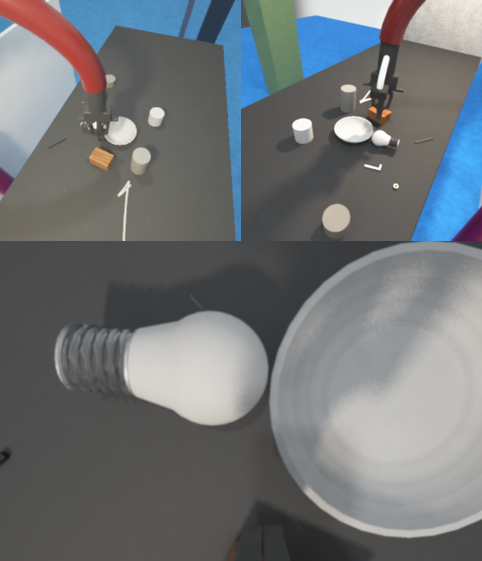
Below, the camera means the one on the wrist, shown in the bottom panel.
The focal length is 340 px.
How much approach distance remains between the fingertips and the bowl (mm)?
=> 38
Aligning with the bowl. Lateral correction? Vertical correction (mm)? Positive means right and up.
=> +61, +53
